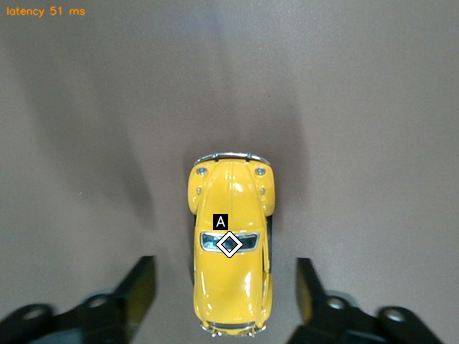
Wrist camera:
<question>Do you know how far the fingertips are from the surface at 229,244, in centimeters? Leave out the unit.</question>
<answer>3</answer>
